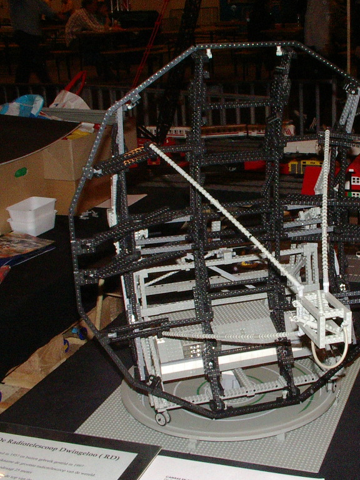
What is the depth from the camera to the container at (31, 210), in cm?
277.8
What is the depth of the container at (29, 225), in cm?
279.1
